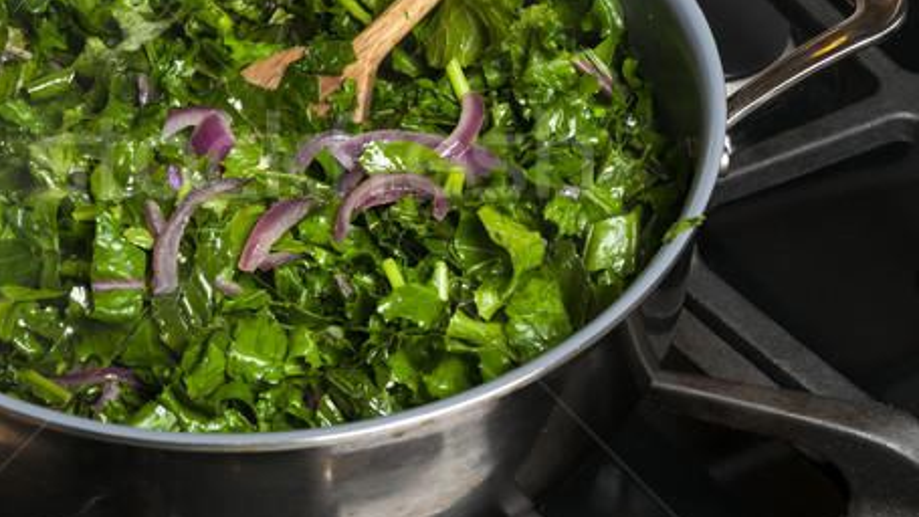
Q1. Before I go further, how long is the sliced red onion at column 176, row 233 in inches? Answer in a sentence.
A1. At its longest, the sliced red onion at column 176, row 233 measures roughly 1.5 in.

